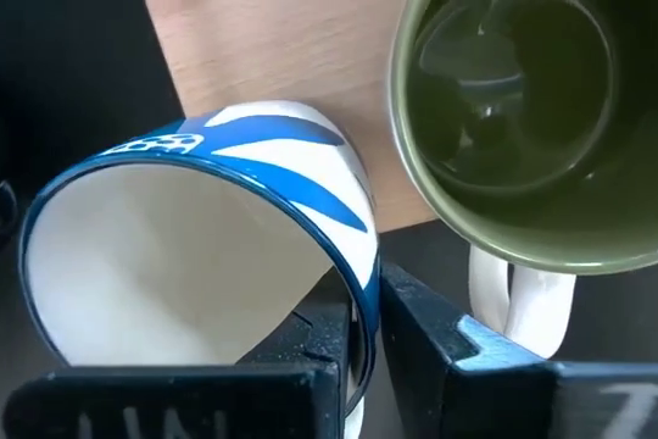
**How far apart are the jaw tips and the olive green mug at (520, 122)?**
The olive green mug at (520, 122) lies roughly 103 millimeters from the fingertips.

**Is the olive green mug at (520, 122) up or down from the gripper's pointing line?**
To aim directly at the olive green mug at (520, 122), the end effector must shift, in its own frame, up.

